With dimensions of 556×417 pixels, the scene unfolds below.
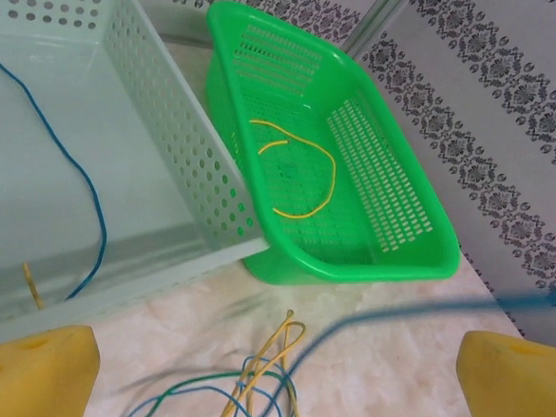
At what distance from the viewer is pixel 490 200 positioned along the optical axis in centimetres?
65.2

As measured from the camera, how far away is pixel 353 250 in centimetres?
46.5

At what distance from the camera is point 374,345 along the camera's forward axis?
402 millimetres

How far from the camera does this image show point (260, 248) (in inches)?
11.08

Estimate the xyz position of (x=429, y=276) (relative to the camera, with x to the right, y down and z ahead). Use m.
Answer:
(0.143, 0.065, 0.354)

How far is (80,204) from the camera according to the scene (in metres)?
0.31

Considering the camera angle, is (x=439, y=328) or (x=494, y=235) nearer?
(x=439, y=328)

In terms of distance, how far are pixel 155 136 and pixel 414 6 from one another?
1.895ft

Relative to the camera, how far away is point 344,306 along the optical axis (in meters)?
0.41

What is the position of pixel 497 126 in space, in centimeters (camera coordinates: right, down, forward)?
(37.0, -13.8, 62.9)

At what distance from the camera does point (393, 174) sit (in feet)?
1.59

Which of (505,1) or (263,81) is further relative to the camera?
(505,1)

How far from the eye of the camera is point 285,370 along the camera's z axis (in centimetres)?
32.6

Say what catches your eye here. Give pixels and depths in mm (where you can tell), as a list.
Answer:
- yellow cable (334, 175)
- pale green basket (186, 132): 347 mm
- blurred blue strand (405, 312)
- blue cable (93, 194)

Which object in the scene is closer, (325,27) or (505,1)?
(505,1)

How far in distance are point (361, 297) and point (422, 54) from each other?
50.5 centimetres

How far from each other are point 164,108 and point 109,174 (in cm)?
8.3

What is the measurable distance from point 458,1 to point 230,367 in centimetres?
68.9
